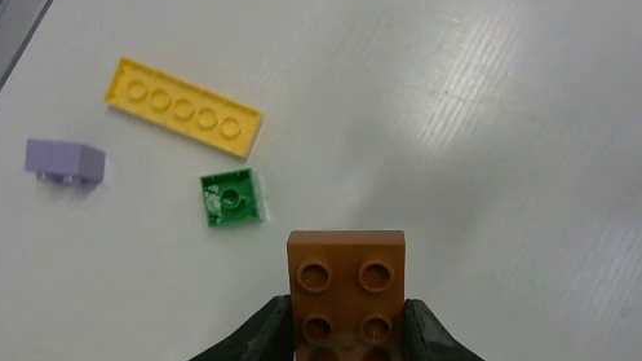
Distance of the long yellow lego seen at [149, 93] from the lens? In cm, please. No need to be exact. About 32 centimeters.
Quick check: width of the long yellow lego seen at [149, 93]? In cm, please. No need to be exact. Around 3 centimeters across.
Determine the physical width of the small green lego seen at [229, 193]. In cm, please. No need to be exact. 3 centimeters, roughly.
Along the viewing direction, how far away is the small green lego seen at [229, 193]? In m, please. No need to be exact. Somewhere near 0.32 meters.
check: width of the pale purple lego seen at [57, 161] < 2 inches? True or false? true
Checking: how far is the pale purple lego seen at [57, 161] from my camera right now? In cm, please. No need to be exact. The camera is 29 centimeters from the pale purple lego seen at [57, 161].
